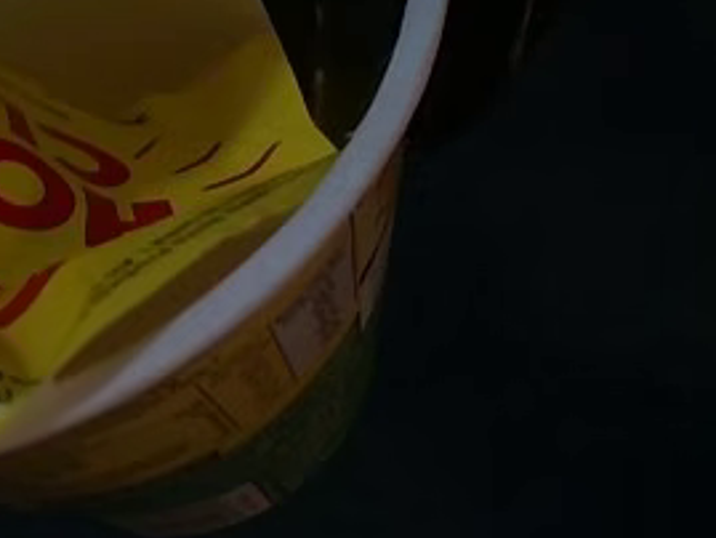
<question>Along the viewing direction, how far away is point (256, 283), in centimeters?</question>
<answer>6.5 cm or so.</answer>
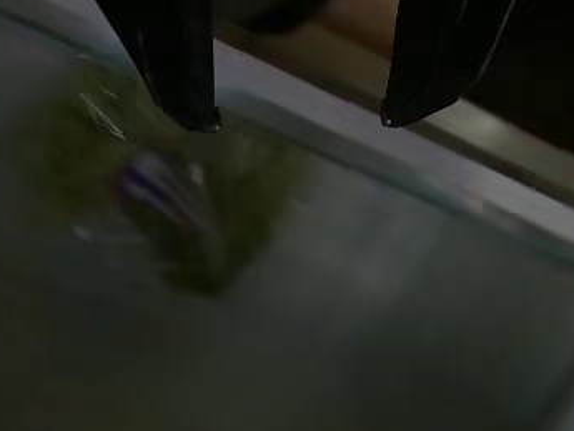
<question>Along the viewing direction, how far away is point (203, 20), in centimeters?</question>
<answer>8.6 cm or so.</answer>
